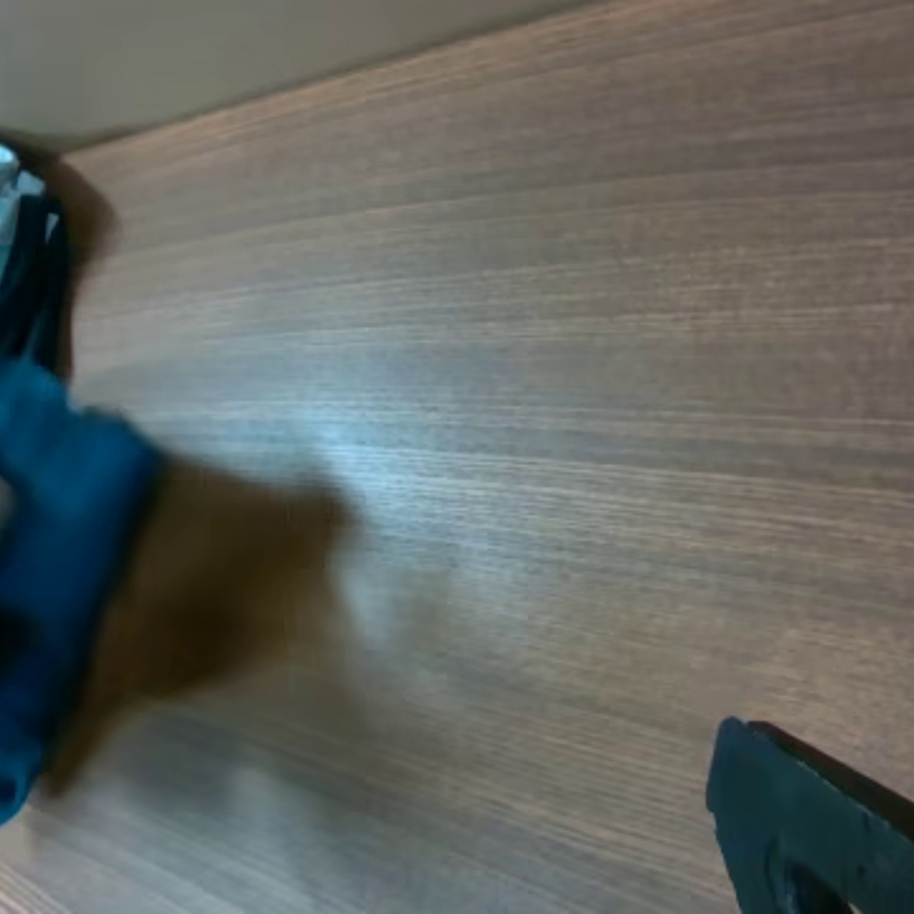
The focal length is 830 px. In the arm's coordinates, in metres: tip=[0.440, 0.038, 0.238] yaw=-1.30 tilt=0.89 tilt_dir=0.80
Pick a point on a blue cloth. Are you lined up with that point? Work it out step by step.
Blue cloth: pixel (52, 592)
Going straight down, the gripper lands at: (722, 729)
Error right in the image ≈ -0.296 m
Error up in the image ≈ 0.062 m
Image right, in the arm's axes = (cos(yaw), sin(yaw)) = (cos(-1.30), sin(-1.30)) = (0.267, -0.964)
Image up, in the arm's axes = (-sin(yaw), cos(yaw)) = (0.964, 0.267)
Move = error right × image right + error up × image up = -0.296 × (0.267, -0.964) + 0.062 × (0.964, 0.267) = (-0.019, 0.302) m
New position = tip + move = (0.440, 0.038) + (-0.019, 0.302) = (0.421, 0.340) m
Distance to move = √((-0.019)² + 0.302²) = 0.303 m
Lined up (within 0.02 m)? 0.303 ≥ 0.02, so no
